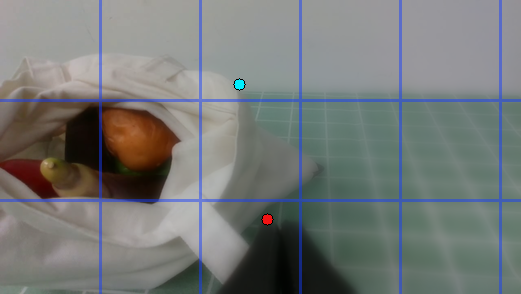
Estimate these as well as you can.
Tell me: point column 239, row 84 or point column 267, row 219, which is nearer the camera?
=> point column 267, row 219
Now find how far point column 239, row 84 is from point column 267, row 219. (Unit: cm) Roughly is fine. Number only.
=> 29
